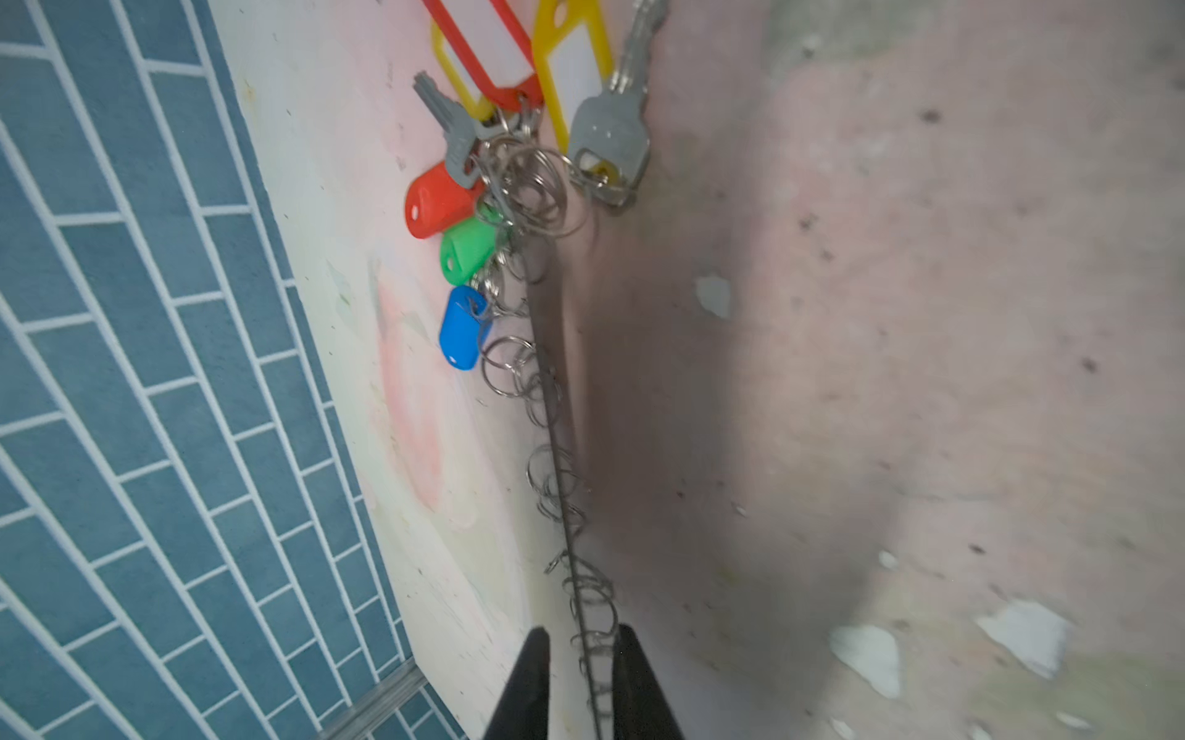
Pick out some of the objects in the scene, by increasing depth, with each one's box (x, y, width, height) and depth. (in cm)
yellow key tag: [532, 0, 81, 152], 10.7 cm
silver key: [568, 0, 101, 205], 10.8 cm
red key tag: [423, 0, 120, 111], 12.1 cm
yellow key tag: [430, 22, 64, 99], 13.1 cm
silver key: [413, 72, 67, 117], 14.0 cm
green key tag: [440, 217, 59, 69], 14.8 cm
metal key ring: [498, 229, 56, 56], 15.0 cm
red key tag: [405, 162, 80, 77], 15.4 cm
blue key tag: [439, 286, 54, 84], 17.0 cm

